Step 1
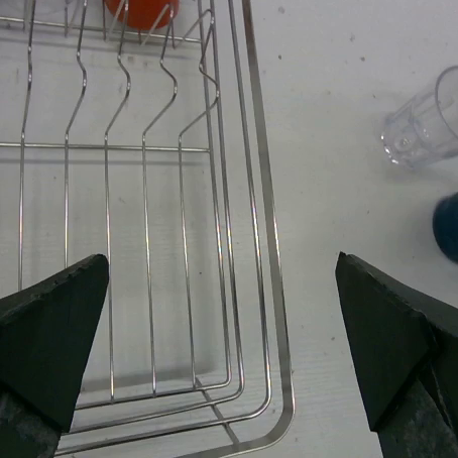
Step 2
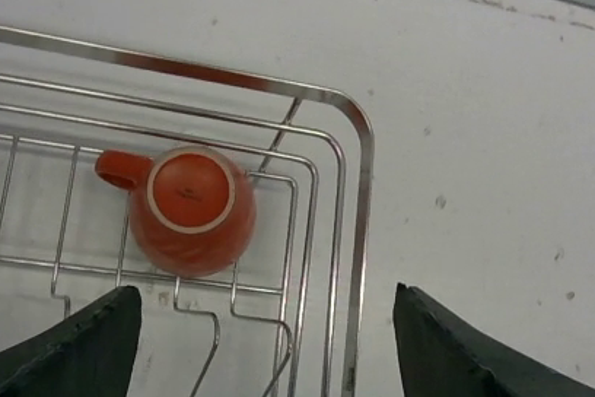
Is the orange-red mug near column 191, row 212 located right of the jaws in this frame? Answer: no
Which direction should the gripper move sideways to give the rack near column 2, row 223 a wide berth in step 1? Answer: right
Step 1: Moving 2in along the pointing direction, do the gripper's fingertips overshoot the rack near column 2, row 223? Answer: no
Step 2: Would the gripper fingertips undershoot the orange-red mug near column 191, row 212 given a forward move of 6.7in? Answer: no
